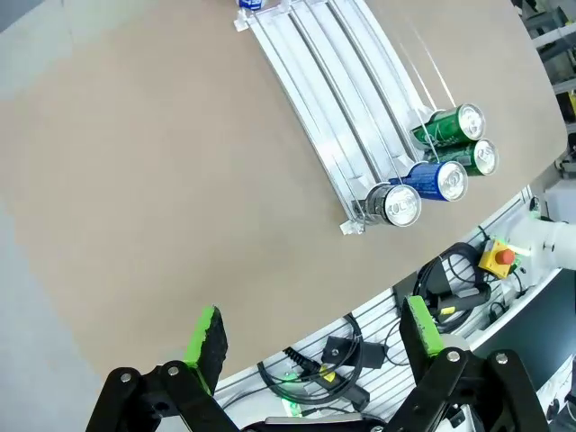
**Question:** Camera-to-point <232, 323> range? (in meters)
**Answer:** It's about 0.483m away.

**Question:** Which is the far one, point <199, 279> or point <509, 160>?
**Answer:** Point <509, 160> lies farther out.

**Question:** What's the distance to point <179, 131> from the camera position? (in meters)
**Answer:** About 0.448m.

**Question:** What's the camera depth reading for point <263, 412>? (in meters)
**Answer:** 0.587m or so.

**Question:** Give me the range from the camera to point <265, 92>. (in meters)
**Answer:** Looks like 0.465m.

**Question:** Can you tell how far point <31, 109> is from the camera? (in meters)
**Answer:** About 0.397m.

